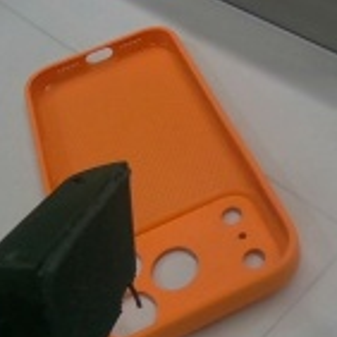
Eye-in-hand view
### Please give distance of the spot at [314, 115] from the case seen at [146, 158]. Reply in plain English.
The Euclidean distance from the spot at [314, 115] to the case seen at [146, 158] measures 2.8in.

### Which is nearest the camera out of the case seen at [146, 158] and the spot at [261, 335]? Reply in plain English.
Of the case seen at [146, 158] and the spot at [261, 335], the one in front from the camera's view is the spot at [261, 335].

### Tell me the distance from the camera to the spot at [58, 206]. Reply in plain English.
As far as I can tell, the spot at [58, 206] is 3.5in from the camera.

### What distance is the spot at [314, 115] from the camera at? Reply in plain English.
The range from the camera to the spot at [314, 115] is 8.2in.

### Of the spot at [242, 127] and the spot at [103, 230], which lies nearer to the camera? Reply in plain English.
Looking at the spot at [242, 127] and the spot at [103, 230], what sits nearer the lens is the spot at [103, 230].

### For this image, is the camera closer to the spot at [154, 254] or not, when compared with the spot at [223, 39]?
yes

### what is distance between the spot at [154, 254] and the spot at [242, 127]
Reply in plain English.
The distance of the spot at [154, 254] from the spot at [242, 127] is about 2.6in.

